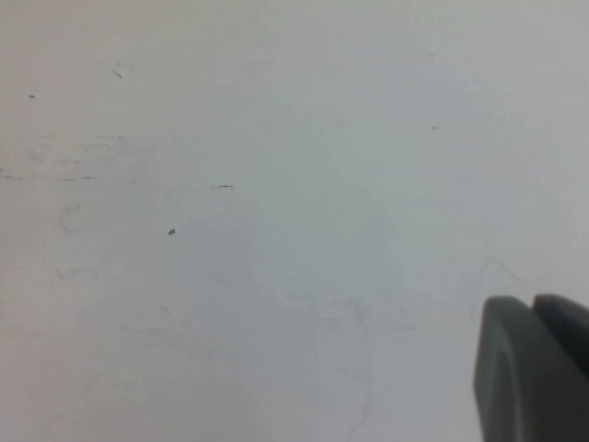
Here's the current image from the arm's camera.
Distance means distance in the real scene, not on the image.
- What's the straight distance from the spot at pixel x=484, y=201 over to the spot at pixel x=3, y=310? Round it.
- 9 in
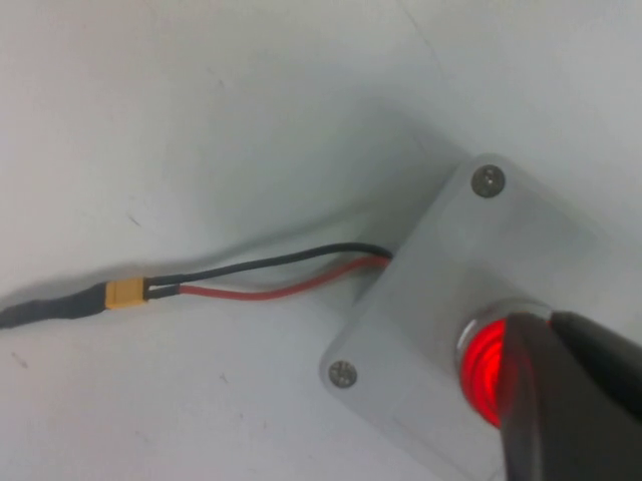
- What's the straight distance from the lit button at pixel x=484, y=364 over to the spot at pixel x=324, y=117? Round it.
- 4 in
